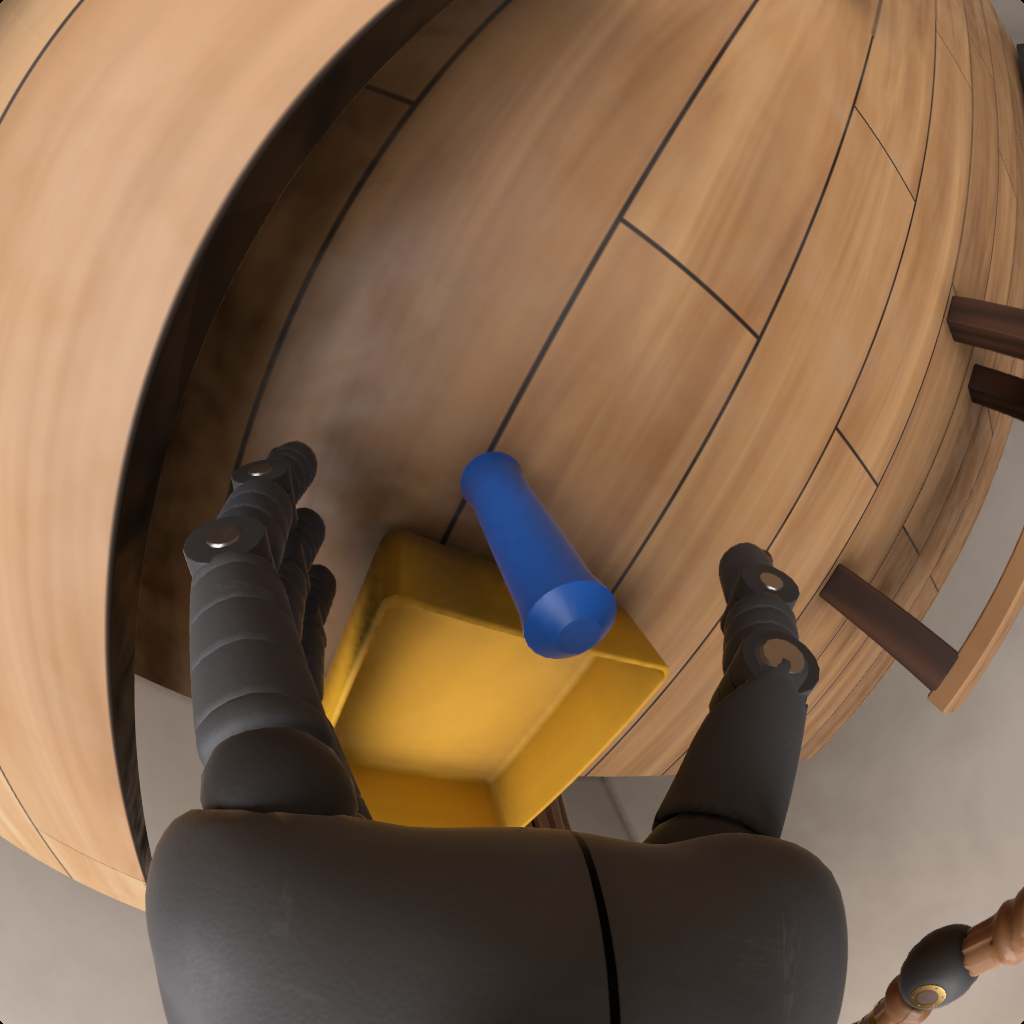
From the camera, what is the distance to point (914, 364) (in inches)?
8.24

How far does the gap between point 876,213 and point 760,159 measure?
0.365 feet

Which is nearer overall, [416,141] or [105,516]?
[105,516]

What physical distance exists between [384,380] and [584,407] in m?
0.078

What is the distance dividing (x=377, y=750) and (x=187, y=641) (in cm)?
12.3

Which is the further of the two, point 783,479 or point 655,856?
point 783,479

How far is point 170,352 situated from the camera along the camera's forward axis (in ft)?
0.205

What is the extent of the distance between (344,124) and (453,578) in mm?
174

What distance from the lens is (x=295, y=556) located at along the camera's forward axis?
108 millimetres

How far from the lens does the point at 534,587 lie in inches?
3.69

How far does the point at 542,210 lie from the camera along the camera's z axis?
0.133m

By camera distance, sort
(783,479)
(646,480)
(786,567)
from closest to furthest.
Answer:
1. (646,480)
2. (783,479)
3. (786,567)

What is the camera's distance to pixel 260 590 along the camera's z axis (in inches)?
2.36

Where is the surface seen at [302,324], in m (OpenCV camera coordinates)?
(-0.074, -0.066, 0.131)

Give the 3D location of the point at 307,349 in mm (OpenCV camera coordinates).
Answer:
(-73, -58, 136)

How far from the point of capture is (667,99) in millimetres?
118

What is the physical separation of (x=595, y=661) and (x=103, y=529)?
21.8 cm

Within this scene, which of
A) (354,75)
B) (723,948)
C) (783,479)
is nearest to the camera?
(723,948)

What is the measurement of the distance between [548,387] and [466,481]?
4.8 centimetres

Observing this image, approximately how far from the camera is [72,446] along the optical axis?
0.189ft

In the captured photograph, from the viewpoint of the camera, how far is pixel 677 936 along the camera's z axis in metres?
0.020

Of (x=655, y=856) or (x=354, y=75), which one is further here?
(x=354, y=75)

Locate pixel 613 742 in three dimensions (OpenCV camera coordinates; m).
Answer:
(0.072, 0.164, 0.274)
